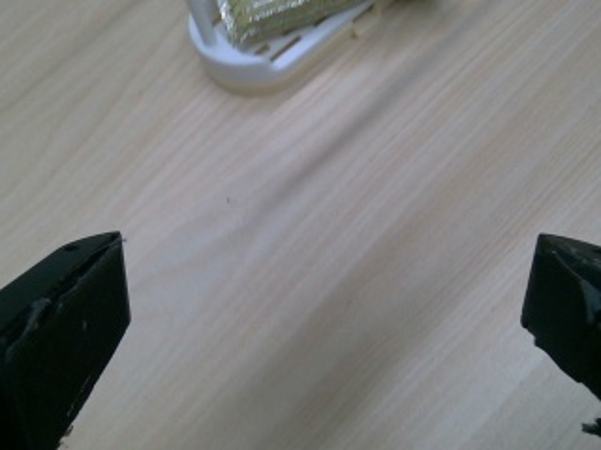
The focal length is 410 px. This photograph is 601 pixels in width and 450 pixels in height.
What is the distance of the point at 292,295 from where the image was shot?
194 millimetres

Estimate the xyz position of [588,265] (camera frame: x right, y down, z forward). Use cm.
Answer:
(5.2, 0.7, 7.5)

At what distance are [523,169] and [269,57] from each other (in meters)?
0.138

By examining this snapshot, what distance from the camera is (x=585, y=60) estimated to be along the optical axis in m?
0.213

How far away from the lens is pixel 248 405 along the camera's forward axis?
18.1cm

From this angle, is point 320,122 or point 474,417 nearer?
point 474,417

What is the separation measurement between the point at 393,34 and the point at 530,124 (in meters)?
0.087

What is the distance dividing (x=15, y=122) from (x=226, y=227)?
149 mm

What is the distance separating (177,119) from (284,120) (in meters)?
0.061

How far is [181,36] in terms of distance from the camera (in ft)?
0.794

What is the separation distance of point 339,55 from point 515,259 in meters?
0.140

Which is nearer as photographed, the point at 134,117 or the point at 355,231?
the point at 355,231

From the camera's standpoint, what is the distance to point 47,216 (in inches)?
8.57

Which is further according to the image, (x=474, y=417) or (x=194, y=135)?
(x=194, y=135)

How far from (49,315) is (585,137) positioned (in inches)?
9.12

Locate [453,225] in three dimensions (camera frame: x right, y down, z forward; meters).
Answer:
(0.073, 0.000, 0.197)

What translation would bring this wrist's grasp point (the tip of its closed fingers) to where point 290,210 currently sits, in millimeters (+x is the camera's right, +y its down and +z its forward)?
(-11, -15, 92)

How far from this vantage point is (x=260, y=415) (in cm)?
18.0

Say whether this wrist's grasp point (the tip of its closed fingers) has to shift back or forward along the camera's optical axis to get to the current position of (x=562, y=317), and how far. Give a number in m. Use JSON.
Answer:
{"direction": "back", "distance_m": 0.034}

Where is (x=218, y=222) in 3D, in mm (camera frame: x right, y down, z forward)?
(-42, -1, 208)

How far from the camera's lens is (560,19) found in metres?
0.221

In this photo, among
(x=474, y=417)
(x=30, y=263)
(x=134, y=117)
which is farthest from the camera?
(x=134, y=117)

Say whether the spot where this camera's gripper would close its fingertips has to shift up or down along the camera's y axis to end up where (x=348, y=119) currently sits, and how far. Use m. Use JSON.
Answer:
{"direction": "up", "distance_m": 0.063}

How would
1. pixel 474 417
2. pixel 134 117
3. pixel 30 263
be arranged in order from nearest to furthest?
pixel 474 417 < pixel 30 263 < pixel 134 117

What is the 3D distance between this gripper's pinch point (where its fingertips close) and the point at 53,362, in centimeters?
7.0

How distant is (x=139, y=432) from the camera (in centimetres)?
18.3

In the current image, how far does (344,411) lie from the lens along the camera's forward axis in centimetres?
17.8
